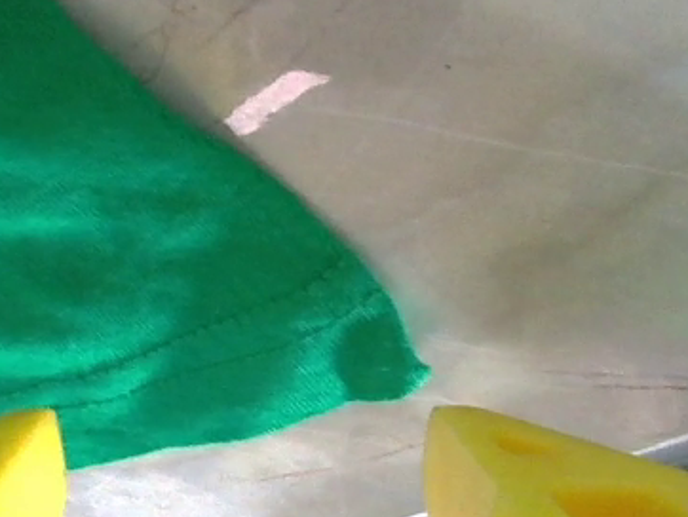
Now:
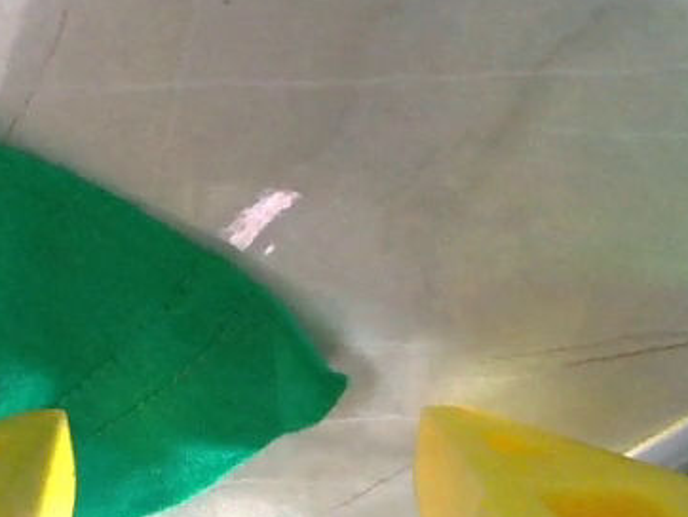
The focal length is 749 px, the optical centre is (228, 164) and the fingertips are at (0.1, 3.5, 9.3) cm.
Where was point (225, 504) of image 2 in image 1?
[275, 444]
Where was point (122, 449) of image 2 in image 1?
[214, 389]
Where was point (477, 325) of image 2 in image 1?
[540, 344]
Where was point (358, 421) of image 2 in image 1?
[415, 398]
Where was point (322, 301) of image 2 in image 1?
[424, 303]
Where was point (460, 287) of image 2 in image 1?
[539, 314]
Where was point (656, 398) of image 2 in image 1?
[654, 422]
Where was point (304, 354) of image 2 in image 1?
[401, 344]
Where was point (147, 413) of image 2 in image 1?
[250, 365]
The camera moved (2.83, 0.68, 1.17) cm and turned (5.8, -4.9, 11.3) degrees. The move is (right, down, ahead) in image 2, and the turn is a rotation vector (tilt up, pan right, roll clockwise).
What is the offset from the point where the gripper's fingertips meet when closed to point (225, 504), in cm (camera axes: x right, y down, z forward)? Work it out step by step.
Match in image 1: (275, 444)
Lens distortion: small
With the camera's turn undone = (275, 444) rotated by (-5.8, 4.9, -11.3) degrees = (408, 516)
Parallax in x = 408 − 225 = 183 px
Pixels from centre = 408 − 228 = 180 px
Depth = (focal length × move right − pixels from centre × move ahead) ÷ parallax = (749 × 2.83 − 180 × 1.17) ÷ 183 = (2119.67 − 210.6) ÷ 183 = 1909.07 ÷ 183 = 10.4 cm
Right of the camera = (x − centre x) × depth ÷ focal length = (225 − 228) × 10.4 ÷ 749 = 0.0 cm
Down from the camera = (y − centre y) × depth ÷ focal length = (504 − 164) × 10.4 ÷ 749 = 4.7 cm
Offset = (right, down, depth) − fingertips = (0.0, 4.7, 10.4) − (0.1, 3.5, 9.3) = (-0.1, 1.2, 1.1) cm
Between the fingers? maybe
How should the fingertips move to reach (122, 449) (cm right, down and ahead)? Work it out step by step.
Match in image 1: (214, 389)
Lens distortion: small
With the camera's turn undone = (214, 389) rotated by (-5.8, 4.9, -11.3) degrees = (332, 467)
Parallax in x = 332 − 122 = 210 px
Pixels from centre = 332 − 228 = 104 px
Depth = (focal length × move right − pixels from centre × move ahead) ÷ parallax = (749 × 2.83 − 104 × 1.17) ÷ 210 = (2119.67 − 121.68) ÷ 210 = 1997.99 ÷ 210 = 9.5 cm
Right of the camera = (x − centre x) × depth ÷ focal length = (122 − 228) × 9.5 ÷ 749 = -1.3 cm
Down from the camera = (y − centre y) × depth ÷ focal length = (449 − 164) × 9.5 ÷ 749 = 3.6 cm
Offset = (right, down, depth) − fingertips = (-1.3, 3.6, 9.5) − (0.1, 3.5, 9.3) = (-1.4, 0.1, 0.2) cm
Between the fingers? yes
